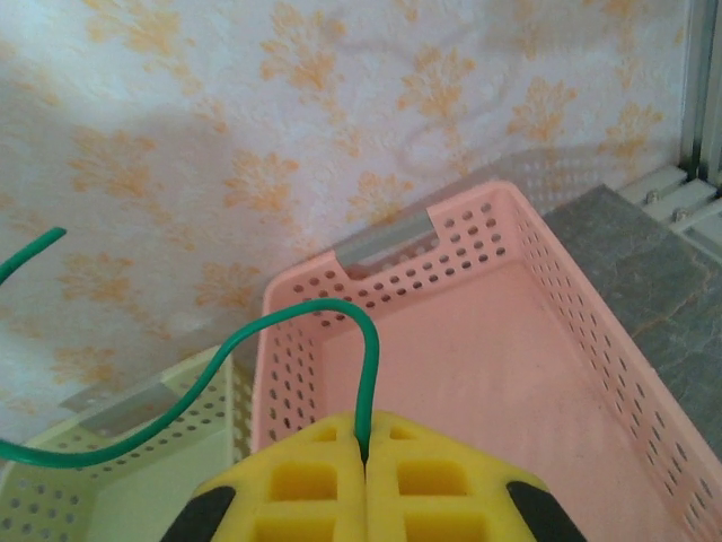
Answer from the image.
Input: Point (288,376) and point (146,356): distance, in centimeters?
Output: approx. 14.7 cm
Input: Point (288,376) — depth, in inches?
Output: approx. 12.7 in
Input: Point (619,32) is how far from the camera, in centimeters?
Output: approx. 31.6 cm
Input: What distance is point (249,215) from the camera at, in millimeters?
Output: approx. 329 mm
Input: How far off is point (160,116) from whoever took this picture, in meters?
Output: approx. 0.273 m
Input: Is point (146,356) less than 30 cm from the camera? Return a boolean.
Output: false
